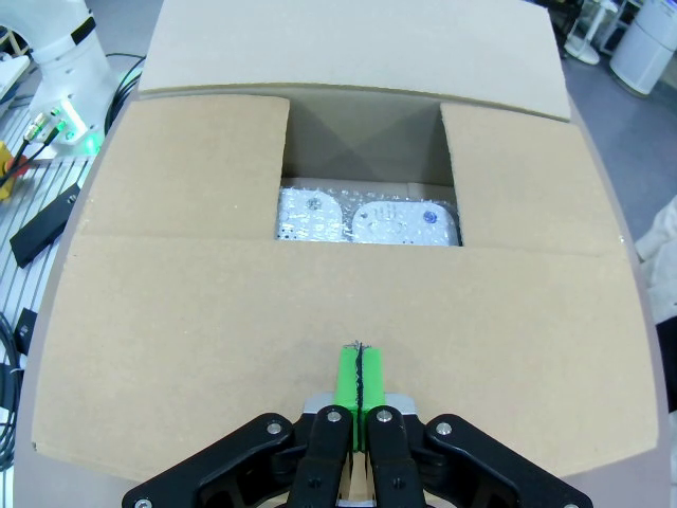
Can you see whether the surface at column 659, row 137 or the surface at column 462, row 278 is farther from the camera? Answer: surface at column 659, row 137
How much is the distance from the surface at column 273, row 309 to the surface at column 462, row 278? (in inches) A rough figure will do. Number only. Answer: 4
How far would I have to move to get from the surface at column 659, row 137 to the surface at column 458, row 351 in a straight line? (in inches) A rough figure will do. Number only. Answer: 120
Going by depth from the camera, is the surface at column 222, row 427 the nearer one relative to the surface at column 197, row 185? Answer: yes
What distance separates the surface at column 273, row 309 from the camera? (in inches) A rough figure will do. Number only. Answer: 7
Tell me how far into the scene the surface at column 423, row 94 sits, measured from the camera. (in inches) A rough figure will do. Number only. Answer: 10
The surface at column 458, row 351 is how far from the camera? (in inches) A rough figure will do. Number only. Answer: 7
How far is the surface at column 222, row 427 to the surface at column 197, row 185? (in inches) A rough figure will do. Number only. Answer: 5
